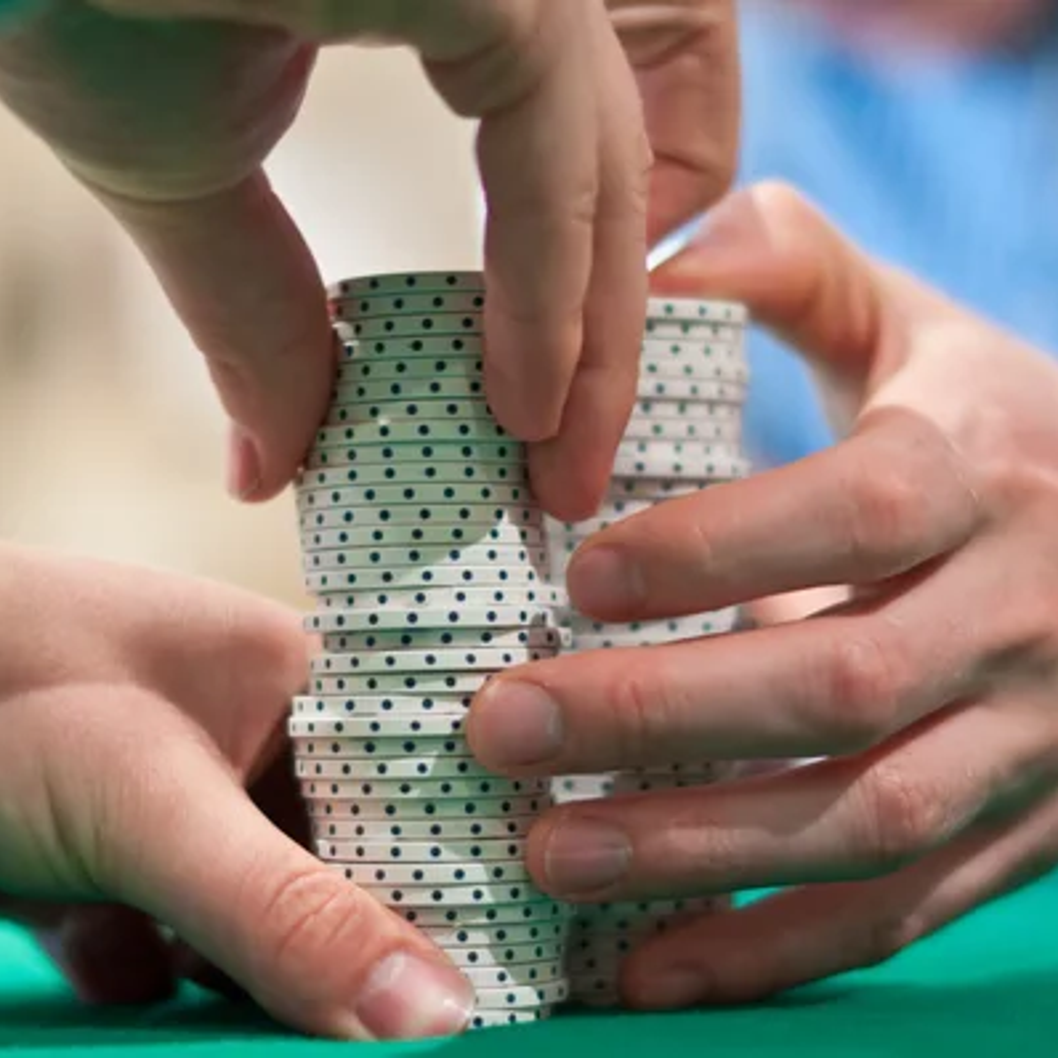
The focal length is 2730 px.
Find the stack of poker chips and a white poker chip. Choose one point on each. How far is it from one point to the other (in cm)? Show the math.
Stack of poker chips: pixel (423, 636), depth ≈ 43.1 cm
White poker chip: pixel (445, 599), depth ≈ 43.1 cm
Offset across the image ≈ 0.7 cm
Depth offset = 43.1 − 43.1 = 0.0 cm
Distance = √(offset across the image² + depth offset²) = √(0.7² + 0.0²) = 0.7 cm
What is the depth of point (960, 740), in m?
0.46
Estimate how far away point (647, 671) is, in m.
0.43
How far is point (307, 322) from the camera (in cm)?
44.1
